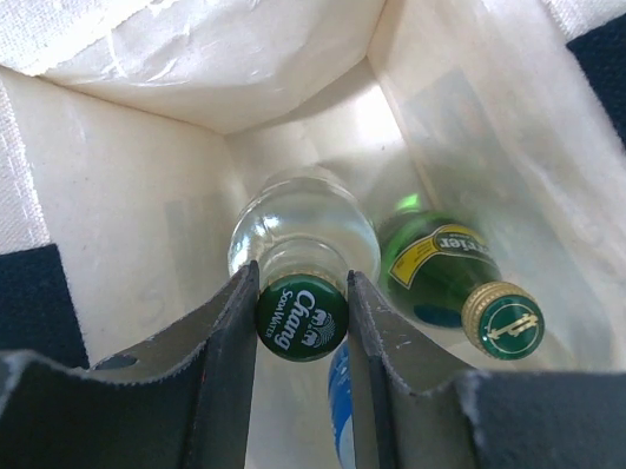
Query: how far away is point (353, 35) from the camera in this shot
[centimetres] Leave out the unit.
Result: 21.7
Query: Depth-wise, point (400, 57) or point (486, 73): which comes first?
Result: point (486, 73)
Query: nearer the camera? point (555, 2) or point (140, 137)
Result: point (555, 2)
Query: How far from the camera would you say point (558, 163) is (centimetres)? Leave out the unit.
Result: 15.1
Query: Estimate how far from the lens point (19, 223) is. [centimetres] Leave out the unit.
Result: 11.1
